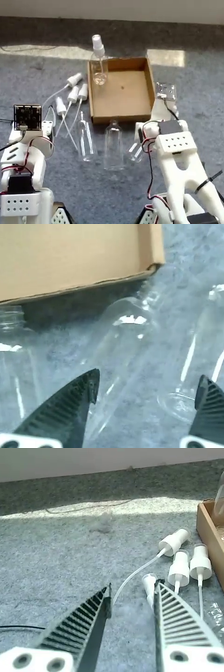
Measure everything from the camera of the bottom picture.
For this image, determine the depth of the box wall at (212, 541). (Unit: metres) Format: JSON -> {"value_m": 0.229}
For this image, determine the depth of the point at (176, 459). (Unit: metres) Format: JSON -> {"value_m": 0.398}
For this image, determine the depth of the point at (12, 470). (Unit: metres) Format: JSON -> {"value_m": 0.449}
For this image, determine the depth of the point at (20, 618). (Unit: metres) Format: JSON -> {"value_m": 0.244}
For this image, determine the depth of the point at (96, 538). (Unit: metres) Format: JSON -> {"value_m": 0.307}
